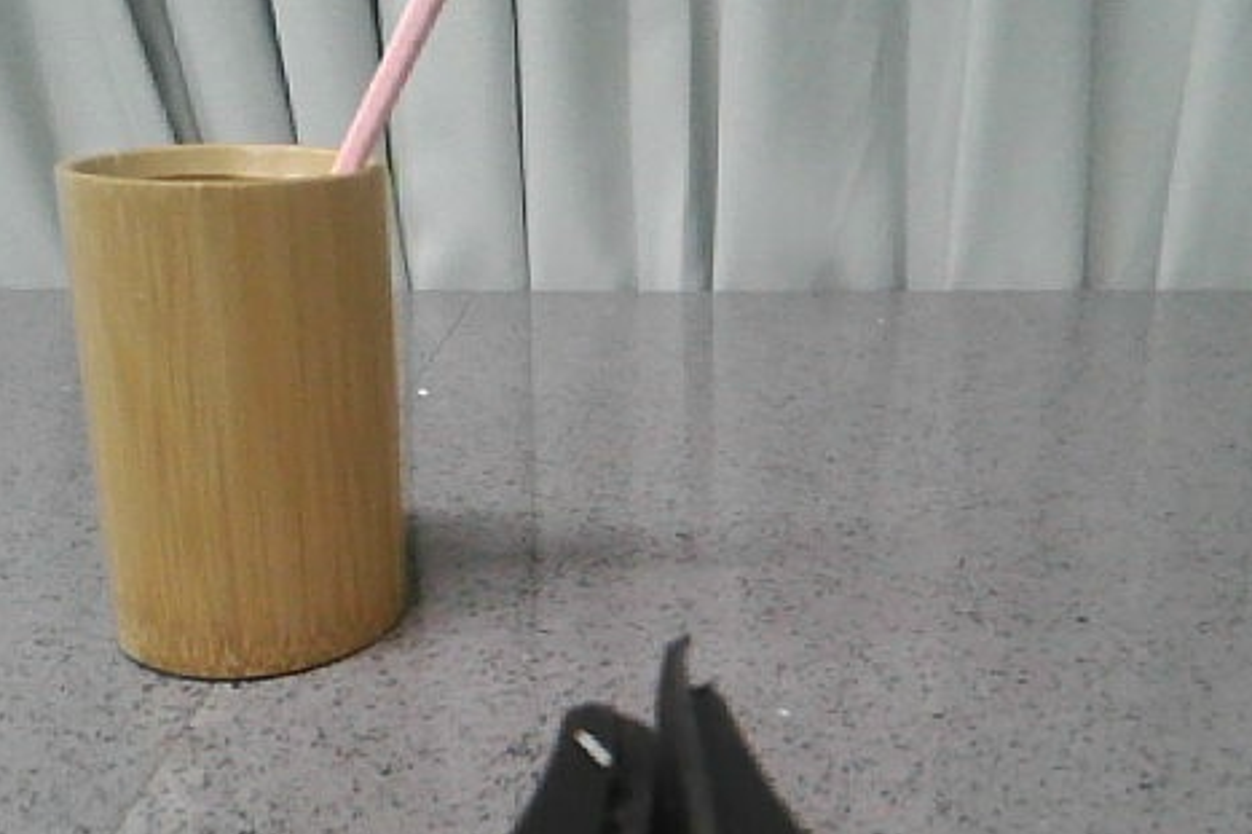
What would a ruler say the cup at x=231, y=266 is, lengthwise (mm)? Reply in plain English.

Taking its longest dimension, the cup at x=231, y=266 measures about 150 millimeters.

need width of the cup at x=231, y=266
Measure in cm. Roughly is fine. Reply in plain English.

The real-world width of the cup at x=231, y=266 is close to 8 centimeters.

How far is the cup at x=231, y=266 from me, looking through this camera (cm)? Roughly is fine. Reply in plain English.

Looking through the camera, the cup at x=231, y=266 is about 31 centimeters away.

